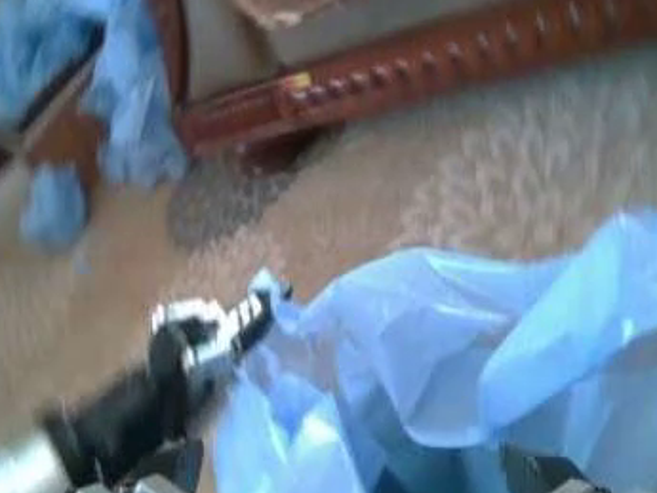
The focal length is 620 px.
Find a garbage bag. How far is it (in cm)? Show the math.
Location: (56, 210)
Opposite edges: (25, 209), (86, 209)
Size in pixels = 86 - 25 = 61 px
Physical size ~ 13.7 cm
Distance from the camera = focal length * physical size / size in pixels = 620 * 13.7 / 61 = 139.2 cm
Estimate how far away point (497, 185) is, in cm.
87.1
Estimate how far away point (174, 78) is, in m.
1.09
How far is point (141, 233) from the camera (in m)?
1.33
